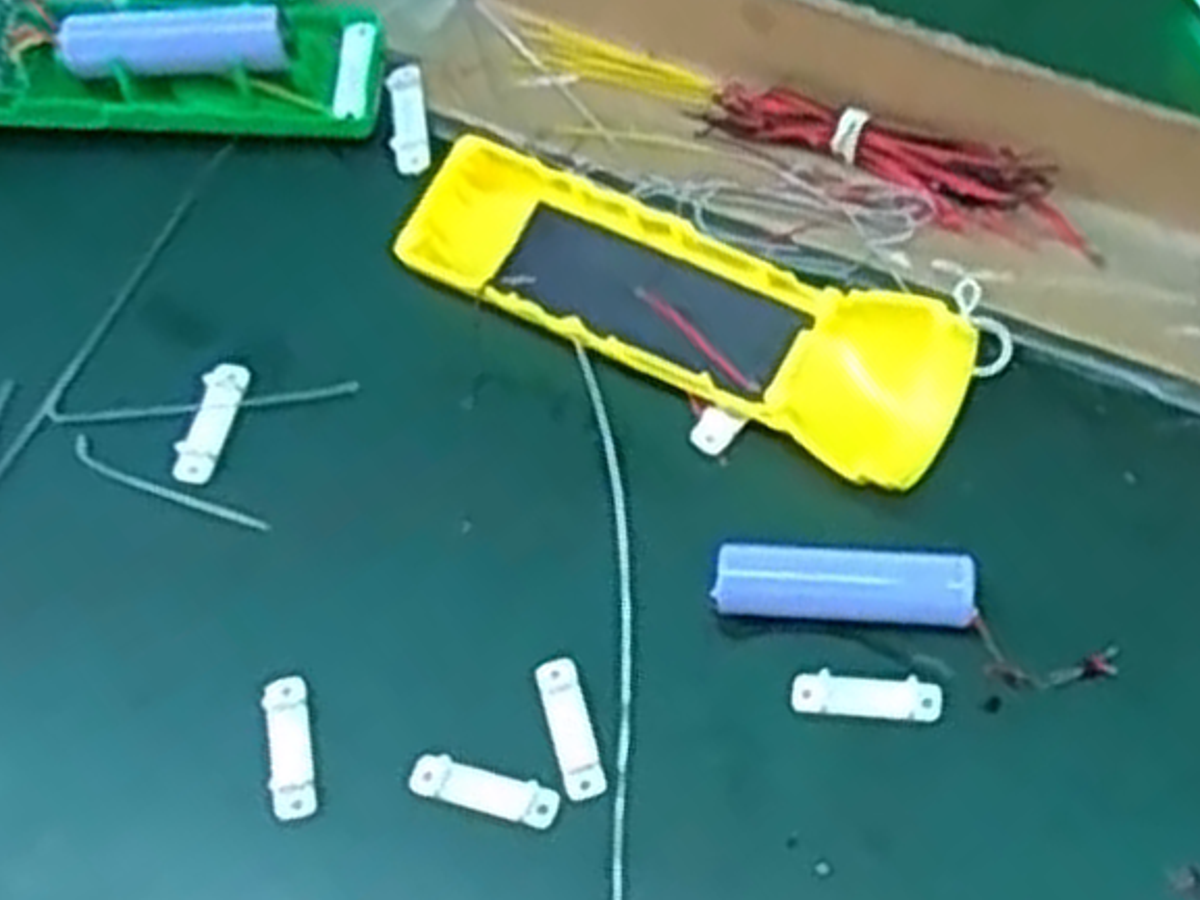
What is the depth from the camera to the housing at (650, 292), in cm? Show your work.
Edge pixels: (435, 169), (956, 418)
Physical size parallel to the image plane ~ 16.1 cm
Size in the image = sqrt((956 - 435)**2 + (418 - 169)**2) = 577 px
Focal length ~ 1670 px
Depth = focal length * physical size / size in the image = 1670 * 16.1 / 577 = 46.6 cm
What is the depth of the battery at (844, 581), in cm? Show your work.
Edge pixels: (713, 579), (976, 593)
Physical size parallel to the image plane ~ 6.8 cm
Size in the image = sqrt((976 - 713)**2 + (593 - 579)**2) = 263 px
Depth = focal length * physical size / size in the image = 1670 * 6.8 / 263 = 43.2 cm
